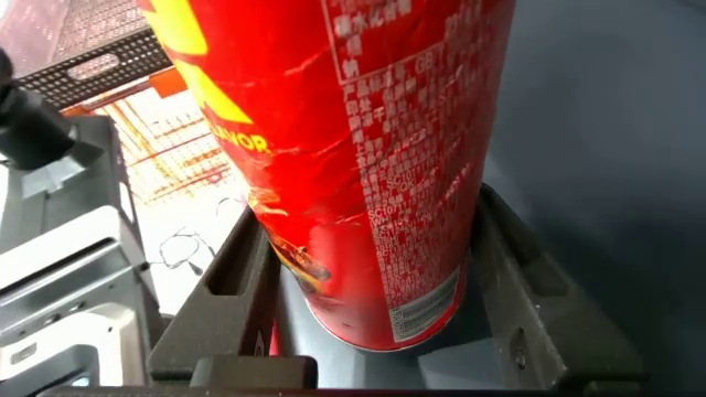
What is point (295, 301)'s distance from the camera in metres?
0.176

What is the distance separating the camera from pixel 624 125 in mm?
207

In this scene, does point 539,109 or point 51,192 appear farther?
point 51,192

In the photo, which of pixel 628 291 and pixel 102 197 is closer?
pixel 628 291

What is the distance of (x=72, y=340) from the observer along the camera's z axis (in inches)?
12.69

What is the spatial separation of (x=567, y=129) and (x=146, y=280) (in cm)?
40.8

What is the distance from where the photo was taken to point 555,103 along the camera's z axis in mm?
227

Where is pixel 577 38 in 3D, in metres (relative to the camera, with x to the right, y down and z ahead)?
(0.166, -0.118, 0.262)

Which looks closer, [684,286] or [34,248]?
[684,286]

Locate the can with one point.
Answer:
(375, 164)

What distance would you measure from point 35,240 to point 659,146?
1.820 ft

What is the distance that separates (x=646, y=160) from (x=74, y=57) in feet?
2.251

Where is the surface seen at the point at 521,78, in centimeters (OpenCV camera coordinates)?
(11.6, -8.2, 24.6)

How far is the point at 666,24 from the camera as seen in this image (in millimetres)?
248

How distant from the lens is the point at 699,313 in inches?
5.71

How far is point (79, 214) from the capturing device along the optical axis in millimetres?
412

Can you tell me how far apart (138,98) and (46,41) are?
1.105ft

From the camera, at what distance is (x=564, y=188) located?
0.189 meters
